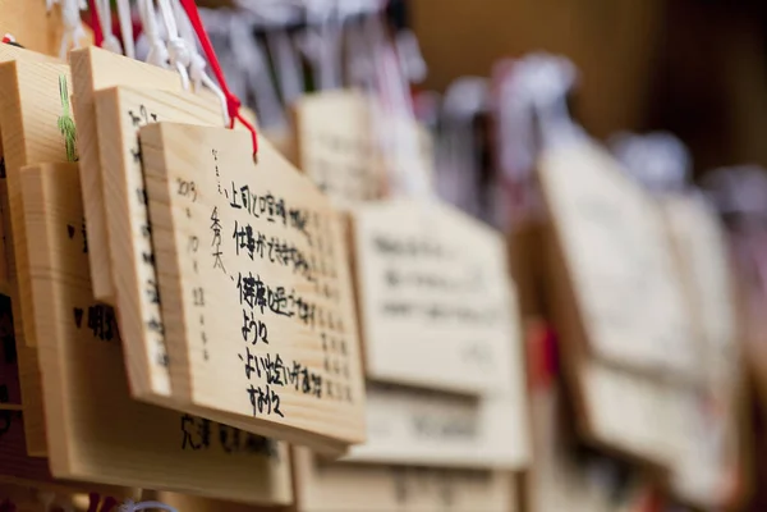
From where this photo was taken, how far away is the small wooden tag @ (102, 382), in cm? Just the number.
54.5
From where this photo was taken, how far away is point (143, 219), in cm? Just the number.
52.3
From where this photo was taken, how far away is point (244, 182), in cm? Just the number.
57.1
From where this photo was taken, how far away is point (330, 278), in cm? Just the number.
61.2
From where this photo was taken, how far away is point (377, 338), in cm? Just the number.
73.2
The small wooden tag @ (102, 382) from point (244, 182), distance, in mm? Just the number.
77
